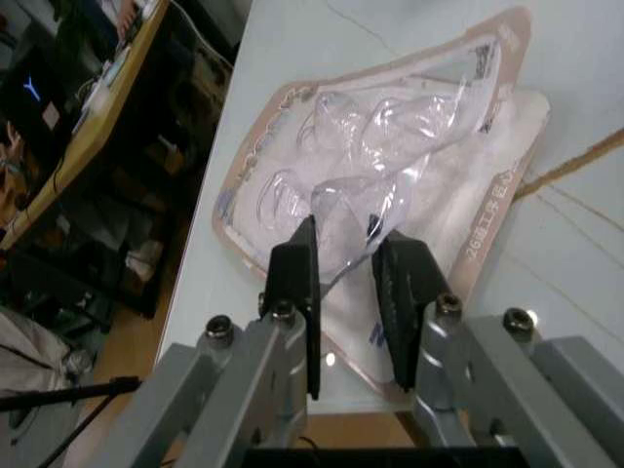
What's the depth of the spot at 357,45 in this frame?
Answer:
Its depth is about 20.9 centimeters.
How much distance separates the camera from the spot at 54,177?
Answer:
108.1 centimeters or so.
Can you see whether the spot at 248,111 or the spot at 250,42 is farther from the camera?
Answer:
That's the spot at 250,42.
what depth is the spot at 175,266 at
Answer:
The depth is 191.5 centimeters.
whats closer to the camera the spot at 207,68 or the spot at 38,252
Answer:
It's the spot at 38,252.
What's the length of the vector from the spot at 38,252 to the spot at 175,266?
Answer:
Estimated: 64.8 centimeters.
